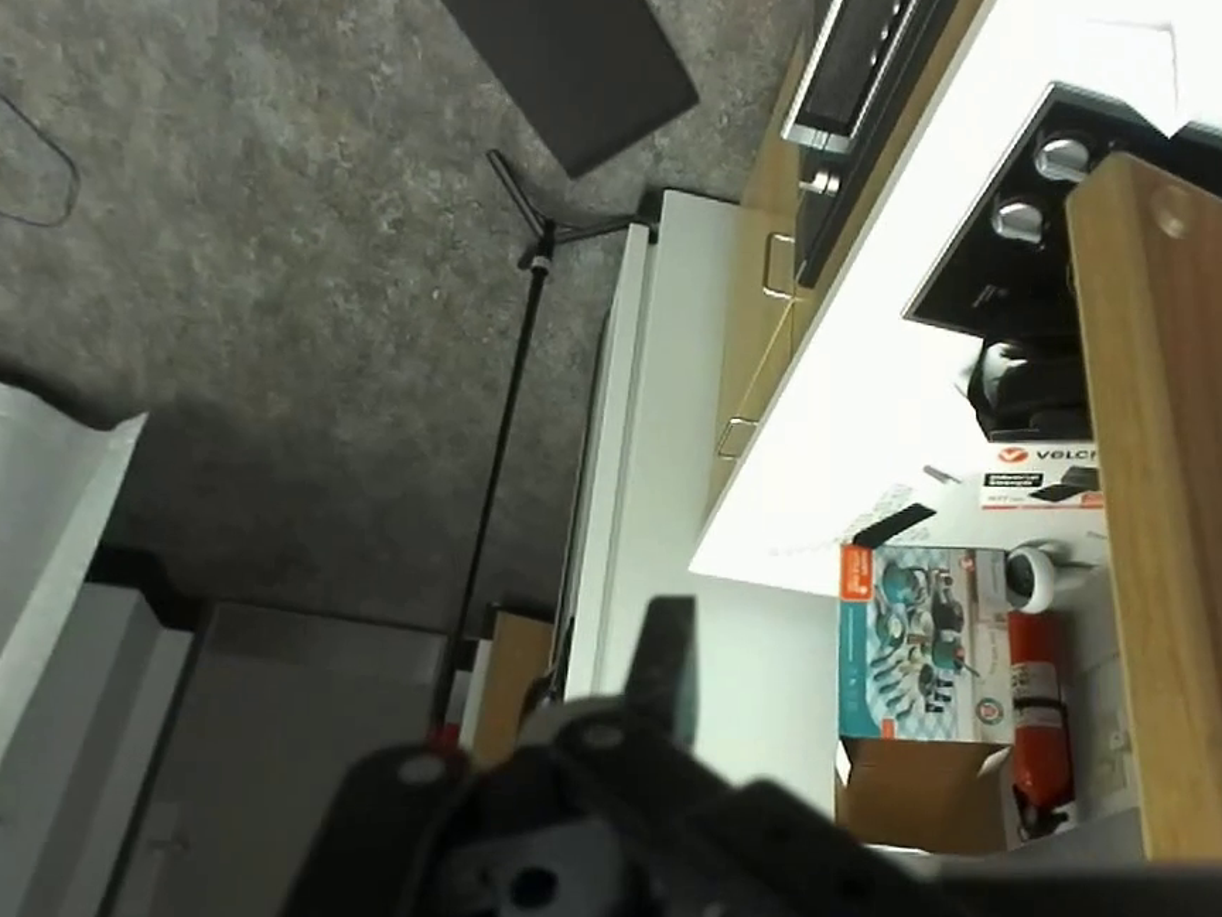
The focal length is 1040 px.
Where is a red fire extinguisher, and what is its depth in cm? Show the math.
Pixel: (1041, 732)
Endpoints: (1028, 615), (1044, 809)
Span in pixels = sqrt((1044 - 1028)^2 + (809 - 615)^2) = 195 px
Actual span: about 28.4 cm
Depth = focal length * actual span / span in pixels = 1040 * 28.4 / 195 = 151.5 cm
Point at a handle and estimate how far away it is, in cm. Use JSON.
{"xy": [771, 293], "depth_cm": 141.1}
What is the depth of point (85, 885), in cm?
442.0
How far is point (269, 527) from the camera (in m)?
3.882
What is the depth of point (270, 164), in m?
2.268
